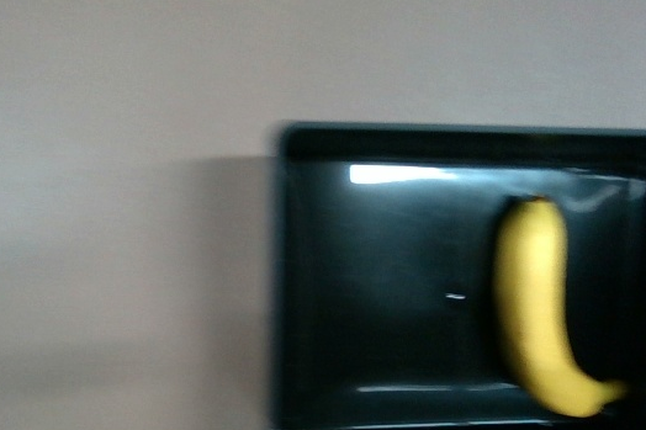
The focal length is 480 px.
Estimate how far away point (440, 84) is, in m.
0.356
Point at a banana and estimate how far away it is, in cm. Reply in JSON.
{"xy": [530, 258], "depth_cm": 35.0}
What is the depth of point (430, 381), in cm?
39.6
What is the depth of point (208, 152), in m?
0.352
